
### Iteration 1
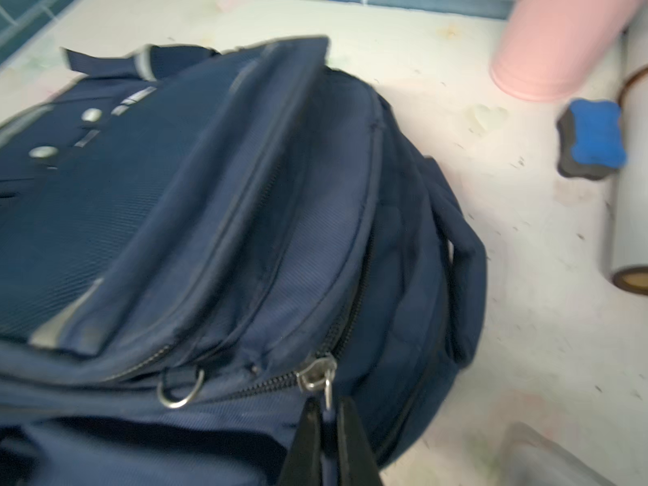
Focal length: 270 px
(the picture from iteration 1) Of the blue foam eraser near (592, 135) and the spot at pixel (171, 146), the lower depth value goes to the spot at pixel (171, 146).
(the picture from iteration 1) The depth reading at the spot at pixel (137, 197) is 12 centimetres.

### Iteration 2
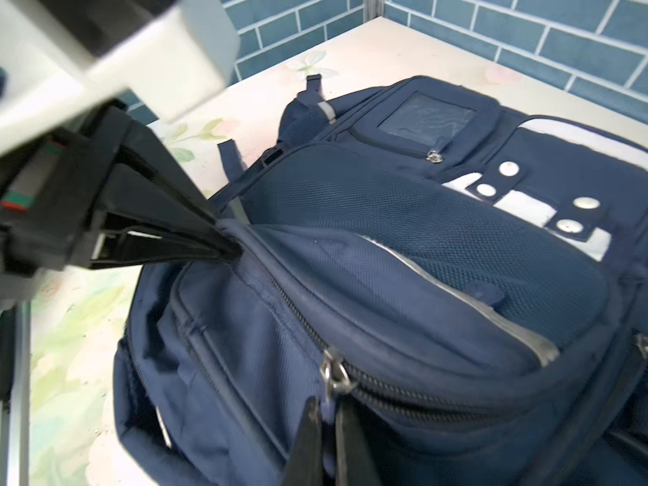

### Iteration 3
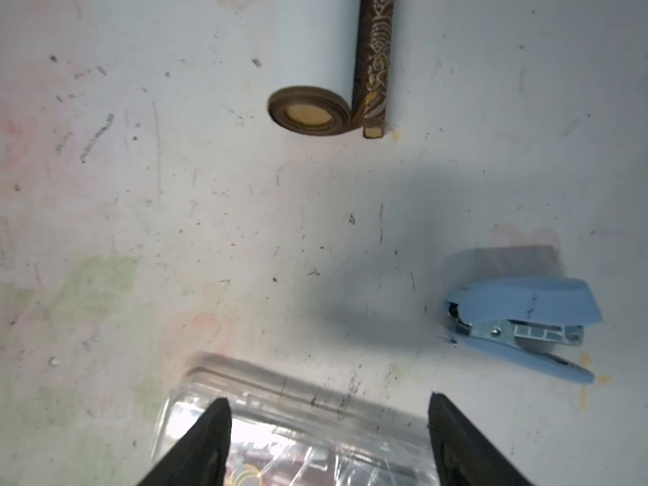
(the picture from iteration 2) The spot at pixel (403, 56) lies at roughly 50 centimetres from the camera.

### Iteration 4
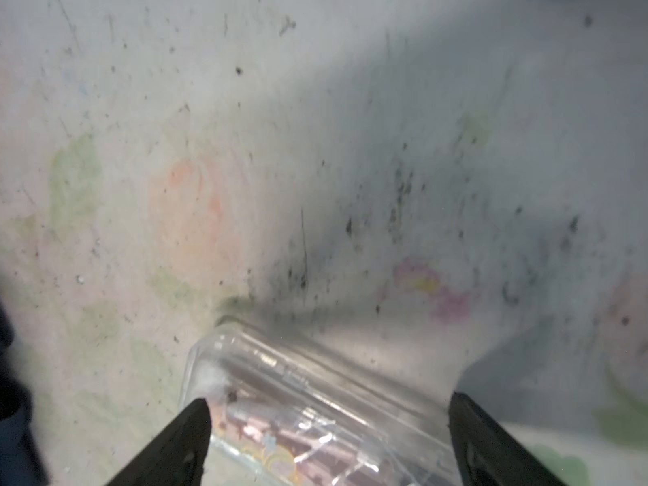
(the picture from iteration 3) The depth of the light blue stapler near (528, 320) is 12 centimetres.
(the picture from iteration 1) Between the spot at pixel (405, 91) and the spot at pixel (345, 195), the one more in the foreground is the spot at pixel (345, 195).

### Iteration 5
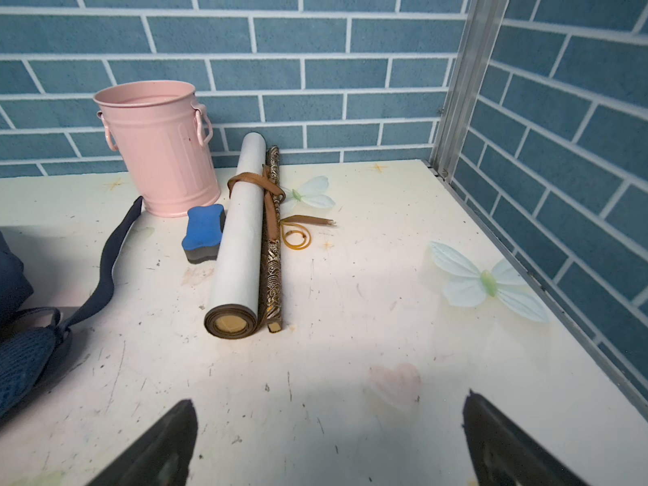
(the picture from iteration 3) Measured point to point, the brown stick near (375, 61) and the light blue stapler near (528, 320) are 13 centimetres apart.
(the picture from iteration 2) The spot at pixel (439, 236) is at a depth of 17 centimetres.
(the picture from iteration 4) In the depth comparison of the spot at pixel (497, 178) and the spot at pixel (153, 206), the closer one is the spot at pixel (497, 178).
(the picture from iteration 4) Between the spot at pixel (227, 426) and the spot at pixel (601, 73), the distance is 17 centimetres.
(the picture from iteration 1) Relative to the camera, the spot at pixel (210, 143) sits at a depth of 11 centimetres.
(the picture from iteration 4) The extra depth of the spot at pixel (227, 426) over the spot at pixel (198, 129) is 2 centimetres.
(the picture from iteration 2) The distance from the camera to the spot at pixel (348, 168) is 24 centimetres.
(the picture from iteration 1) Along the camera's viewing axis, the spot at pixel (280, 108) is 13 centimetres out.
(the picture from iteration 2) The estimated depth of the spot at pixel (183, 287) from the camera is 15 centimetres.
